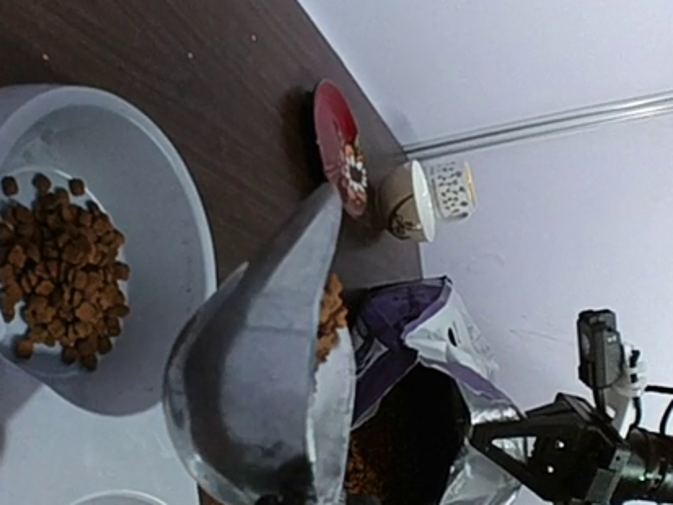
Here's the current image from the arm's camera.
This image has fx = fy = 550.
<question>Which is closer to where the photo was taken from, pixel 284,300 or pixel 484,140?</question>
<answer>pixel 284,300</answer>
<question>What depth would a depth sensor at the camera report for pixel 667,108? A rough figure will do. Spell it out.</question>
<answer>ninety-six centimetres</answer>
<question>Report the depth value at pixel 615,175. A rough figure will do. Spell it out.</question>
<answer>ninety-seven centimetres</answer>
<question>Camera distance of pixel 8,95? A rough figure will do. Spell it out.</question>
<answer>seventeen centimetres</answer>
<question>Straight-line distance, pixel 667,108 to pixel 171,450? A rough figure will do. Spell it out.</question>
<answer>one hundred twelve centimetres</answer>
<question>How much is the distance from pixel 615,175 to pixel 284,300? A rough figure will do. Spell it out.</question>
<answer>one hundred four centimetres</answer>
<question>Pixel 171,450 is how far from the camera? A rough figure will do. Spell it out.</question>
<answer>twenty-one centimetres</answer>
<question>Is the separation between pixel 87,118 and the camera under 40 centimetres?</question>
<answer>yes</answer>
